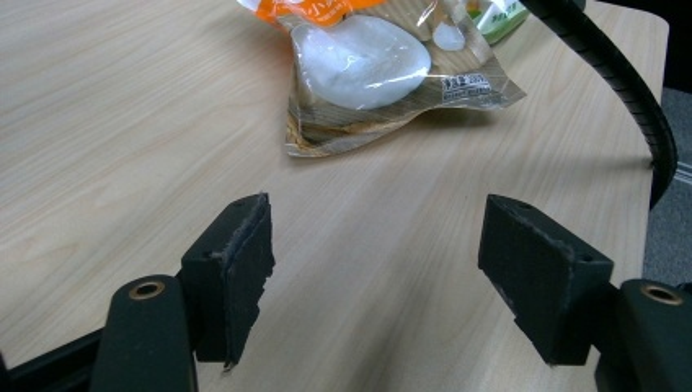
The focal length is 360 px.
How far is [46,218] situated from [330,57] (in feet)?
0.59

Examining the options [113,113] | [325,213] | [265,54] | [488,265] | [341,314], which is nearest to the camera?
[488,265]

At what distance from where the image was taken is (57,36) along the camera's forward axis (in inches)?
11.76

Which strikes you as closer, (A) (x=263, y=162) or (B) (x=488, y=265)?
(B) (x=488, y=265)

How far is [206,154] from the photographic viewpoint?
214 mm

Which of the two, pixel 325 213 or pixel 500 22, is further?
pixel 500 22

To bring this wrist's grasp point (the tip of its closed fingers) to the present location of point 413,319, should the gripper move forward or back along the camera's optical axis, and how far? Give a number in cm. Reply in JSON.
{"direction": "forward", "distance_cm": 3.9}

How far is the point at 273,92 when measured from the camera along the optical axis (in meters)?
0.25

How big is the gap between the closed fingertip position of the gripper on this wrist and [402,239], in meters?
0.07

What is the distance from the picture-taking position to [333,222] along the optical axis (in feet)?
0.60

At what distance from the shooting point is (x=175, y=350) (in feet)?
0.17

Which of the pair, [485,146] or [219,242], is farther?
[485,146]

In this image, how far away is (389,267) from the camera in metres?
0.17

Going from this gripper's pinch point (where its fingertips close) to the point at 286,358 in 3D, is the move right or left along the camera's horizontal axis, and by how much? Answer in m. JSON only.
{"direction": "left", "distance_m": 0.034}

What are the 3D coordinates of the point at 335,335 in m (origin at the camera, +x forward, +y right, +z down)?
(0.148, -0.005, 0.058)

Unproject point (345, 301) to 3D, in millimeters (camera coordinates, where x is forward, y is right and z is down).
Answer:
(158, 0, 47)

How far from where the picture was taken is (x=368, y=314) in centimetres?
15.4

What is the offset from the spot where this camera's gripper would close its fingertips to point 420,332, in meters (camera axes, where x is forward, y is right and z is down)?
(0.036, 0.022, 0.050)

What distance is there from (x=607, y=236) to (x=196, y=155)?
231 mm

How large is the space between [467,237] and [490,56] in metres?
0.13

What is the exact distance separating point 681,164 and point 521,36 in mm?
1175

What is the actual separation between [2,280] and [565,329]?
222 mm

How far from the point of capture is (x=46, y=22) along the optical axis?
31.5 centimetres

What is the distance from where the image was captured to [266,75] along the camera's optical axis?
0.872ft

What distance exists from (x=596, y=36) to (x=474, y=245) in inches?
3.92

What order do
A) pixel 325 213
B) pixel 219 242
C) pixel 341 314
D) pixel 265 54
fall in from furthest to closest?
pixel 265 54, pixel 325 213, pixel 341 314, pixel 219 242

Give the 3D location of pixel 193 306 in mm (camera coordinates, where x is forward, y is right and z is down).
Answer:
(69, -30, 21)
